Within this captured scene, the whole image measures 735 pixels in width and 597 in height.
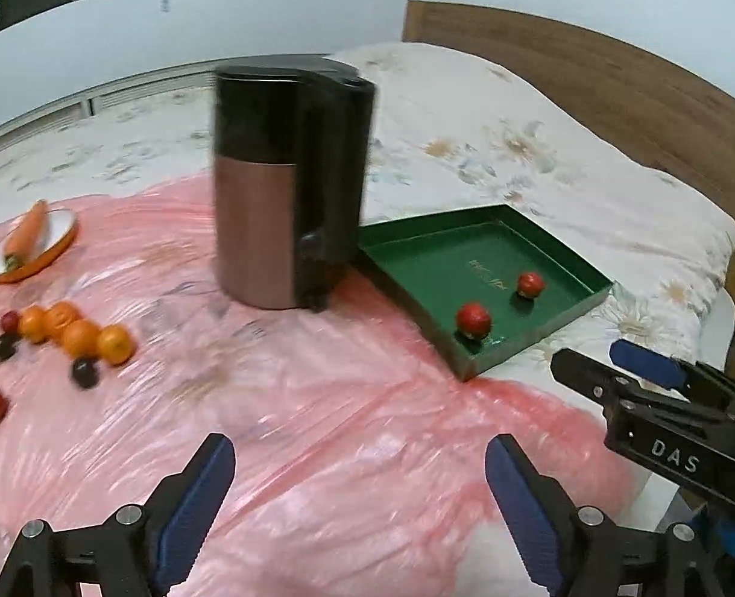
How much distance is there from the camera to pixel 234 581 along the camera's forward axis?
0.156 metres

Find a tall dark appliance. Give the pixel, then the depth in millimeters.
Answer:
(289, 186), 296 millimeters

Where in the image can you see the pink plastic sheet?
[295,415]

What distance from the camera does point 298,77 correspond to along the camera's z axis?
0.235 metres

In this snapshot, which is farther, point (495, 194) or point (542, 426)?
point (495, 194)

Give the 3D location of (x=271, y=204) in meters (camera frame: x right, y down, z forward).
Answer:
(-0.082, -0.082, 0.306)

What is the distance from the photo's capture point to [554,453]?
0.239m

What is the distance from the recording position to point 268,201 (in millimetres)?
304

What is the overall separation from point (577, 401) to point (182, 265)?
0.441 metres

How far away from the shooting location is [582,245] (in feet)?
1.819

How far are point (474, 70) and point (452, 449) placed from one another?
3.419 ft

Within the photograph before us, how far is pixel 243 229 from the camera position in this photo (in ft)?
1.066

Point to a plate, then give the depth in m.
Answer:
[59, 227], 0.419 m

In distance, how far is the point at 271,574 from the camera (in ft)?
0.536

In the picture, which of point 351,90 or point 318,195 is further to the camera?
point 318,195

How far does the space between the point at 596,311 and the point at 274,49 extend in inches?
80.56

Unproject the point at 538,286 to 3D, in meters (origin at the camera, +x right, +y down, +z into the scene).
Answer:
(0.200, -0.017, 0.403)

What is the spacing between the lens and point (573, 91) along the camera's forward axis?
38.54 inches

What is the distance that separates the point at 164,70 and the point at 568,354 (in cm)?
207.9

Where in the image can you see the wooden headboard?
(626, 113)
